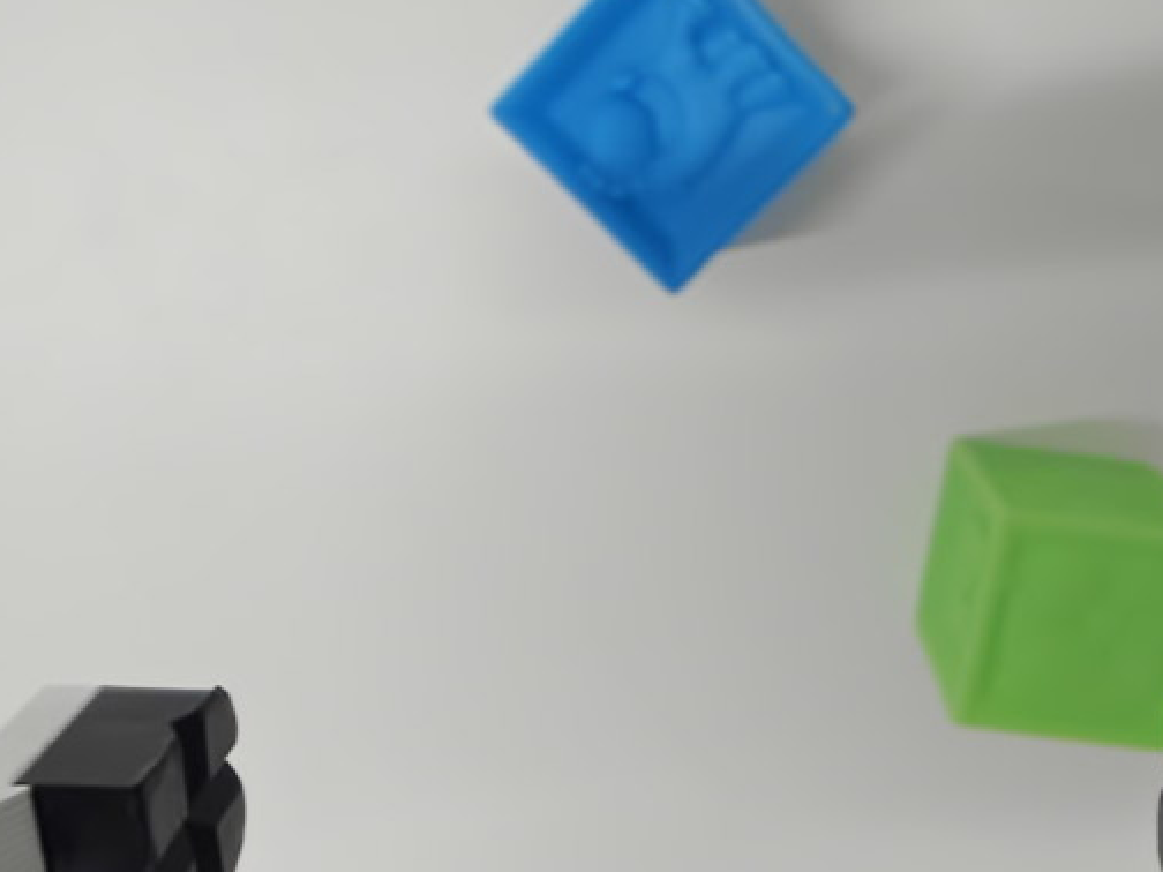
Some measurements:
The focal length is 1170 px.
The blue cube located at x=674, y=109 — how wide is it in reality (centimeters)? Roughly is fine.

5 centimeters

